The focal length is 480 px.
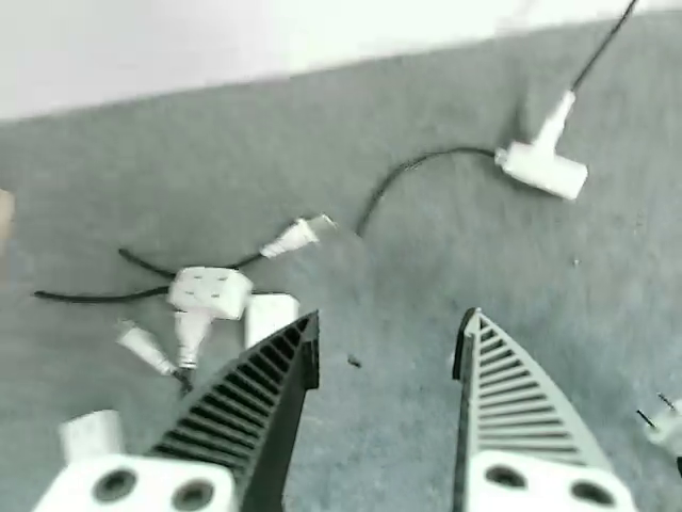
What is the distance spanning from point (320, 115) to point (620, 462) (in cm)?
30.5

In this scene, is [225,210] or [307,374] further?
[225,210]

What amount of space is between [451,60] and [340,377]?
0.819 feet

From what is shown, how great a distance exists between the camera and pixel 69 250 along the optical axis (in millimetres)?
390

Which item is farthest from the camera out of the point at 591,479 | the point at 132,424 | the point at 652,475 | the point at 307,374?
the point at 132,424

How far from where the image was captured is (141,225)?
1.253 feet

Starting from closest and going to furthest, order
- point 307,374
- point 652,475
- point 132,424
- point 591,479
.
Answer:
point 591,479
point 307,374
point 652,475
point 132,424

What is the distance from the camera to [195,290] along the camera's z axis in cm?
33.6

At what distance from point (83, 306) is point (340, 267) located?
202 mm

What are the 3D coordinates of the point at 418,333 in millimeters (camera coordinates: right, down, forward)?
(57, 55, 321)

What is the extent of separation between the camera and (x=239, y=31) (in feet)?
1.281

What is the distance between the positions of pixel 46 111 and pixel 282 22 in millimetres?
238

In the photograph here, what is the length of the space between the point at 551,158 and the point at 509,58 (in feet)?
0.291

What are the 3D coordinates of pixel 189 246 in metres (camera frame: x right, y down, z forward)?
(-0.109, -0.003, 0.370)

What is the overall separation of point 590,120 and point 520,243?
0.105 m

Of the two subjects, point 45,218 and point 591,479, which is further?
point 45,218

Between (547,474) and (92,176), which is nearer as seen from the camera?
(547,474)

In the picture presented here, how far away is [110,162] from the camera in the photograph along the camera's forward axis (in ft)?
1.335

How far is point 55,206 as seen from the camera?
0.406 metres

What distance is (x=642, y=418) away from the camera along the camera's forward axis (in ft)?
0.938

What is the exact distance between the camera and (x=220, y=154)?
15.26 inches

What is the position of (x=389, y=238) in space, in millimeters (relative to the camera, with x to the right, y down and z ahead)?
(40, -9, 342)

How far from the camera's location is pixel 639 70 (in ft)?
1.143
